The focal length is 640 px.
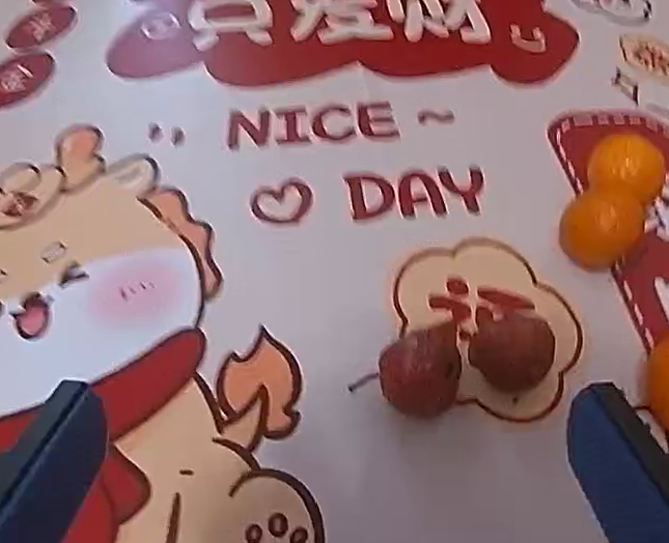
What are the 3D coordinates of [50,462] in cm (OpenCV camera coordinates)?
(-4.4, 3.0, 8.9)

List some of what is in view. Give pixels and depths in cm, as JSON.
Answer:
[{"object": "dark red fruits", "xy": [513, 353], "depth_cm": 22.5}]

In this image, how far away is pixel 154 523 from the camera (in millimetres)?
211

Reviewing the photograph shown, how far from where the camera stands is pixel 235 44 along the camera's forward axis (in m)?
0.391

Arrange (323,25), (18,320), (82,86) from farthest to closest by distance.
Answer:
(323,25), (82,86), (18,320)

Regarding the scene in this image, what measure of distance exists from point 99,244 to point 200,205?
0.173 feet

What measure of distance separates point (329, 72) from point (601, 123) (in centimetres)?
16.6

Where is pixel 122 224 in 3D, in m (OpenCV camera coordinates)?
(-0.102, -0.022, 0.296)

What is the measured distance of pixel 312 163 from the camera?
322 millimetres

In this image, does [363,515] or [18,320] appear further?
[18,320]

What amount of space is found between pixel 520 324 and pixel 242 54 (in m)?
0.252

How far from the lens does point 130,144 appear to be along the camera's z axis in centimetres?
33.0

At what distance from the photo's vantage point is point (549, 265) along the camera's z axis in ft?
0.927

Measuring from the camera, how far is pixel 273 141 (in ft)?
1.090

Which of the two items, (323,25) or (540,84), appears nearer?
(540,84)

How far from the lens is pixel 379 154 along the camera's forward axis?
32.7 cm

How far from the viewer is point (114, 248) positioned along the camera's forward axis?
28.7 cm

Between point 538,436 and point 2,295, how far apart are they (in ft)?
0.790
